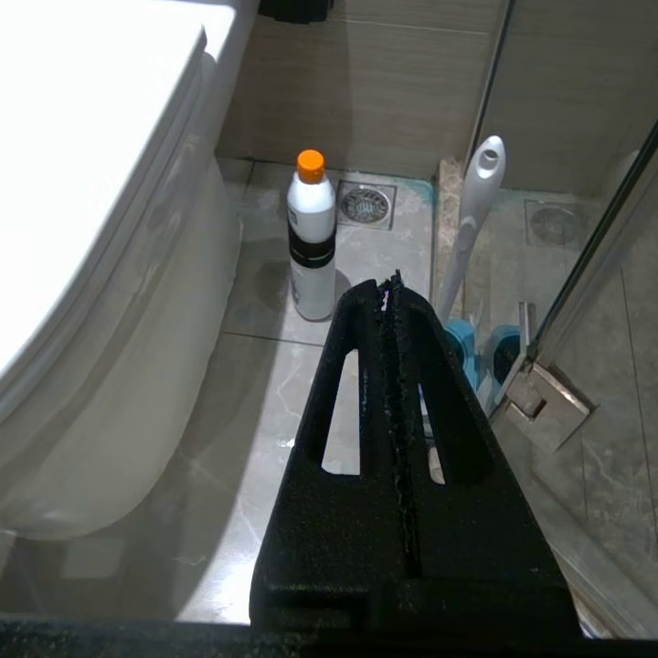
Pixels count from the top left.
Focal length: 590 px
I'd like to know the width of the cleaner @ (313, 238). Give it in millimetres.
61 millimetres
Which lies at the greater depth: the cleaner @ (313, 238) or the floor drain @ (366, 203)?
the floor drain
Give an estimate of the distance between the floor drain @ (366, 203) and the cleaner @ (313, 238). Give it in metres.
0.316 metres
